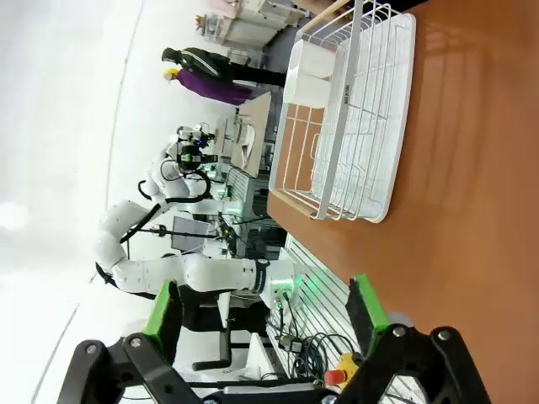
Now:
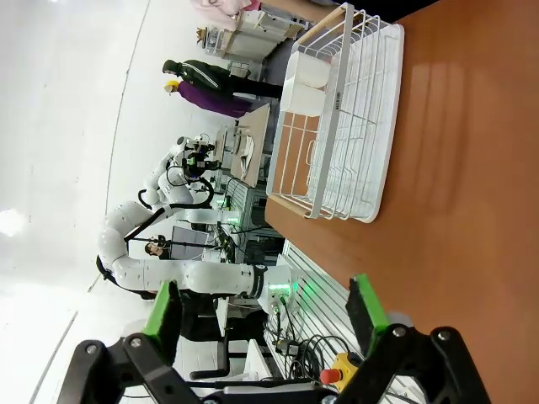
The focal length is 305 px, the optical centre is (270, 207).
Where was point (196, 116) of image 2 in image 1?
[196, 104]
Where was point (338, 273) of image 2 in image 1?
[343, 271]
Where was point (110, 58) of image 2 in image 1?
[108, 47]
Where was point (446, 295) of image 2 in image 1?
[459, 304]
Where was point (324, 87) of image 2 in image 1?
[329, 77]
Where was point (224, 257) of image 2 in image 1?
[225, 247]
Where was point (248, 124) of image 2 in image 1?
[248, 112]
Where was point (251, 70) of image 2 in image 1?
[251, 57]
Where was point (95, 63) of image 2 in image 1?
[93, 53]
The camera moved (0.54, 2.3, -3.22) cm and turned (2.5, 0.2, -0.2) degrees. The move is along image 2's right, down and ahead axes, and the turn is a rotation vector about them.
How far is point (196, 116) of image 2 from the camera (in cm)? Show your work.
In image 1: (196, 104)
Lens distortion: too large to triangulate
Depth ~ 391.9 cm
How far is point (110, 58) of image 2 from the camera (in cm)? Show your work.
In image 1: (108, 47)
Lens distortion: too large to triangulate
Depth ~ 339.5 cm
